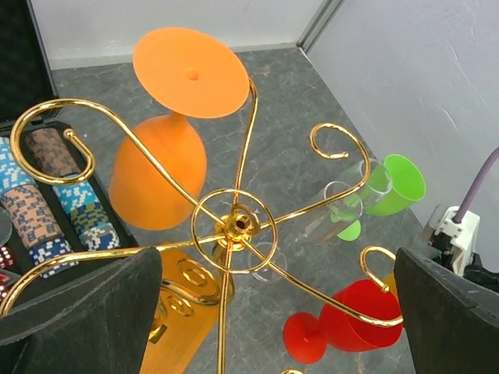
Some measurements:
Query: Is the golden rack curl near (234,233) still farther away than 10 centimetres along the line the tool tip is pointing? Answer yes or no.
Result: no
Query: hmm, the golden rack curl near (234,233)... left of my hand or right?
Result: left
